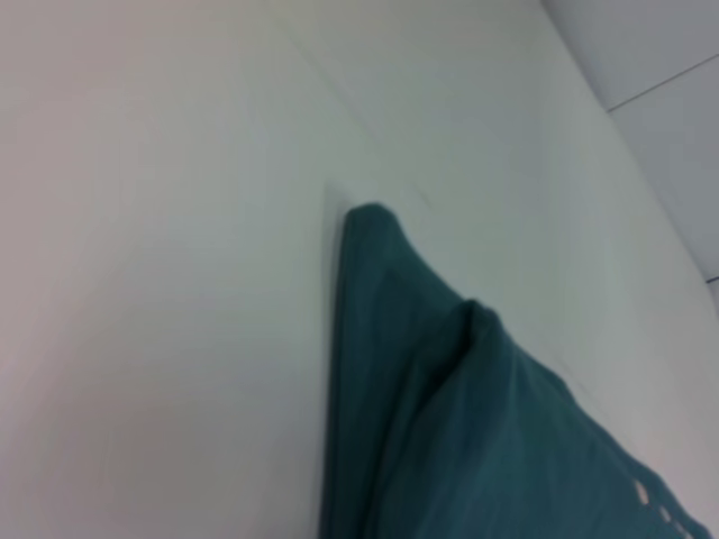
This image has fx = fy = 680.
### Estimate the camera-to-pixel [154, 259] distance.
~0.187 m

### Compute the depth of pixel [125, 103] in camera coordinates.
~0.200 m

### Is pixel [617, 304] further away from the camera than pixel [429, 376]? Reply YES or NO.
YES

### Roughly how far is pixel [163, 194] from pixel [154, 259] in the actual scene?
~0.022 m

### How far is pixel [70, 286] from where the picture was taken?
~0.163 m

